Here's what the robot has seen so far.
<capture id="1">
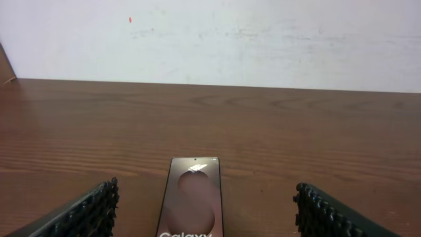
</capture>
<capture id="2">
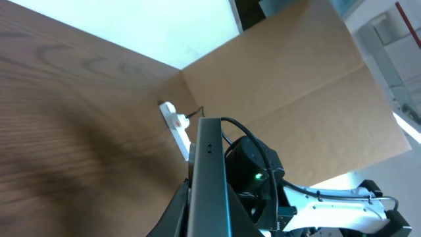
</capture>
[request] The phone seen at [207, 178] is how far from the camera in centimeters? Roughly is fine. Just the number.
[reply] 8
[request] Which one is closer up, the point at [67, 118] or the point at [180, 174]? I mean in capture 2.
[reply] point at [67, 118]
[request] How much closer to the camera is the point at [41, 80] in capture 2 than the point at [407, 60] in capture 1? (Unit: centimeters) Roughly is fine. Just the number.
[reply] 24
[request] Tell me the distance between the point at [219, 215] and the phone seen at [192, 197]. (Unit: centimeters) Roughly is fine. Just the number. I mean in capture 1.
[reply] 4
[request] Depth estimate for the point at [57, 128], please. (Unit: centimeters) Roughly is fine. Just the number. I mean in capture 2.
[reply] 35
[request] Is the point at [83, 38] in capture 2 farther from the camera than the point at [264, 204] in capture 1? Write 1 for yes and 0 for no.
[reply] 1
